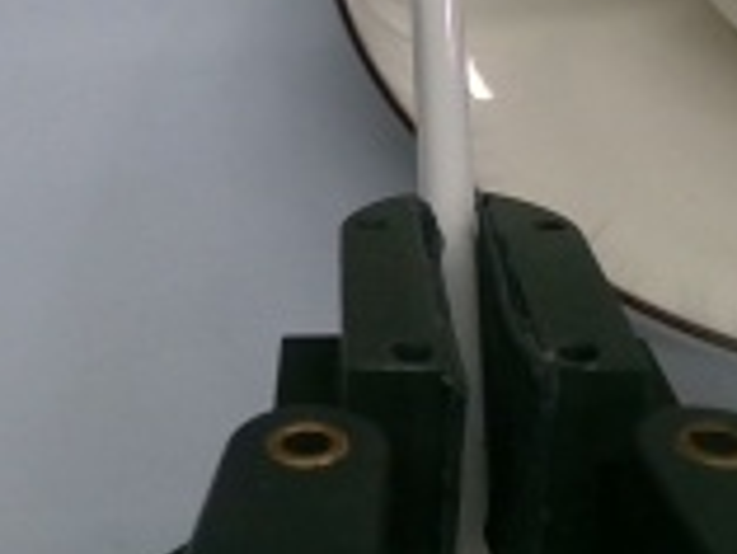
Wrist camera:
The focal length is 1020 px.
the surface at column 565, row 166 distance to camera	186 millimetres
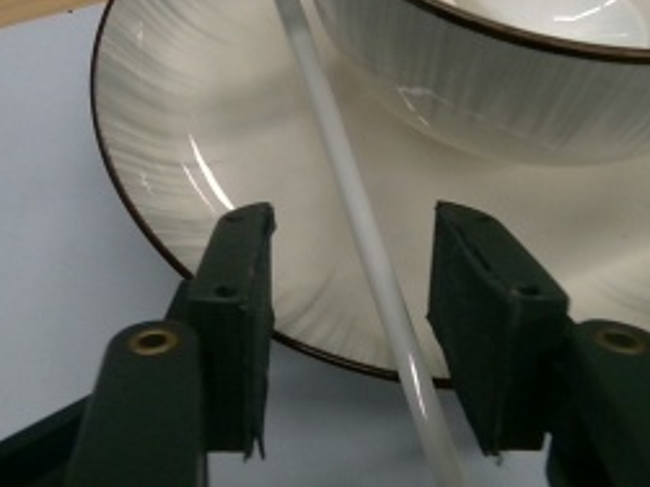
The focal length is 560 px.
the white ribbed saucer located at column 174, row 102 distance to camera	152 millimetres
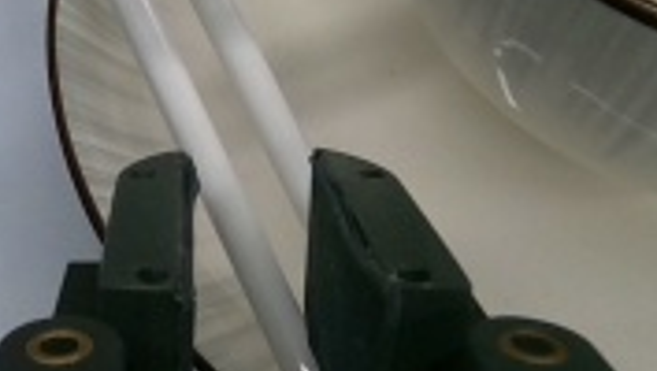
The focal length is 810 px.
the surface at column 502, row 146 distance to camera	158 millimetres
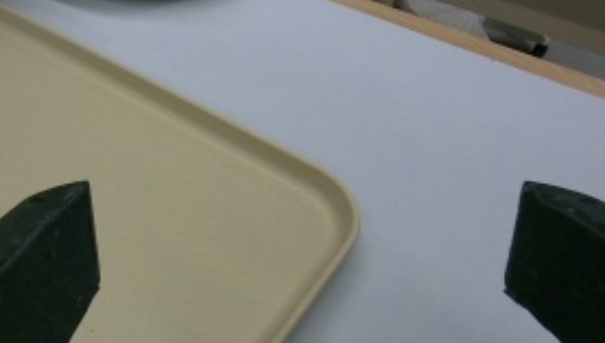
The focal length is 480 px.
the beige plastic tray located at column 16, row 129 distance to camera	220 millimetres
